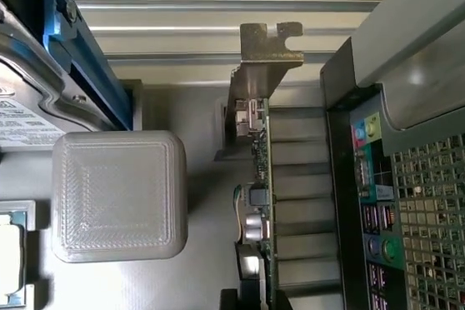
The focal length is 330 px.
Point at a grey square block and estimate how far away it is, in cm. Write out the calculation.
Location: (119, 196)
Opposite edges: (51, 198), (186, 194)
Apparent size = sqrt((186 - 51)**2 + (198 - 194)**2) = 135 px
Actual size ~ 2.9 cm
Distance = focal length * actual size / apparent size = 330 * 2.9 / 135 = 7.1 cm
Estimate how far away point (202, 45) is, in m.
0.230
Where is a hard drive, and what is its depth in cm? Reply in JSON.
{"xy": [2, 96], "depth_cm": 10.8}
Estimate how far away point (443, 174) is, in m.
0.138
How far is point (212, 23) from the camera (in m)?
0.233
